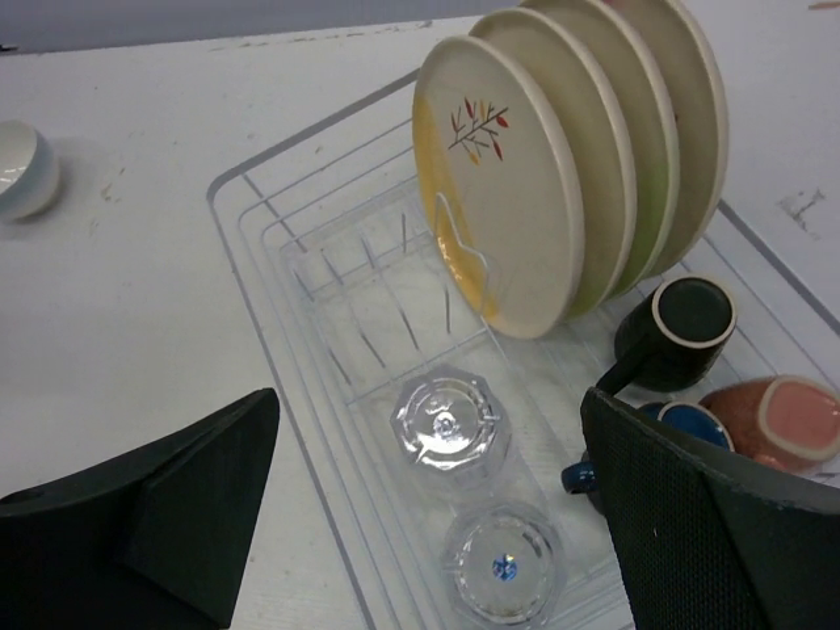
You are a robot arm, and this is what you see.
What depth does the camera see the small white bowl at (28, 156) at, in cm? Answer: 55.4 cm.
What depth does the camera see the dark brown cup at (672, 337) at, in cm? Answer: 31.2 cm.
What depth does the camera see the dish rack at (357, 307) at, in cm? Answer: 47.3 cm.
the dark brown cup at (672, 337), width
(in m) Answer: 0.062 m.
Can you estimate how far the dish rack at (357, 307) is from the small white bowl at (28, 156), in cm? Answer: 41.5 cm.
